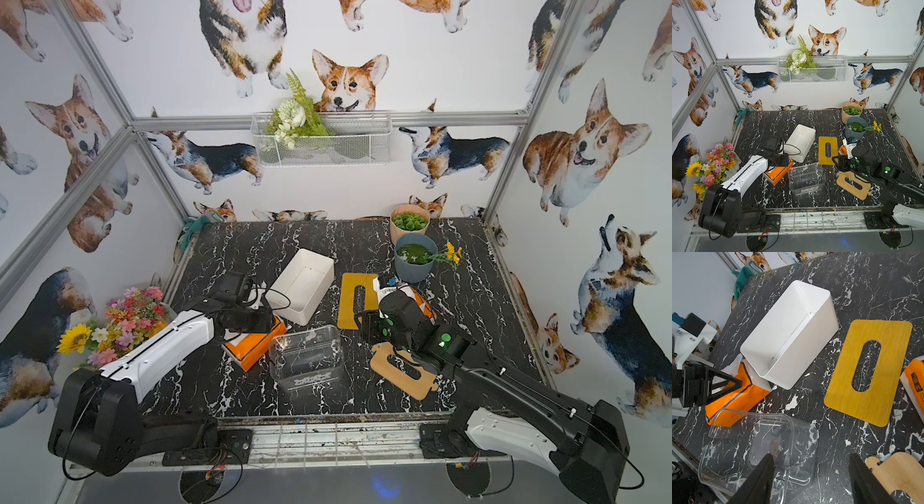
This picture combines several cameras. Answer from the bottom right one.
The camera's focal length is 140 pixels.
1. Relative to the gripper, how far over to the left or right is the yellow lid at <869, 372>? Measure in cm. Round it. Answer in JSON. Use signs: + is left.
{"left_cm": -12}
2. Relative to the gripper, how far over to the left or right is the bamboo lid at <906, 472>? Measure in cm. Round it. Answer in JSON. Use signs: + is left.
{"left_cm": -14}
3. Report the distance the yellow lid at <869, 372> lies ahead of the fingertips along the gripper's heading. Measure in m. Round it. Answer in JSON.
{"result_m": 0.21}
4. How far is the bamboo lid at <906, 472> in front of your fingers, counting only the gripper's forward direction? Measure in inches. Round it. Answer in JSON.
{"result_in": 3}
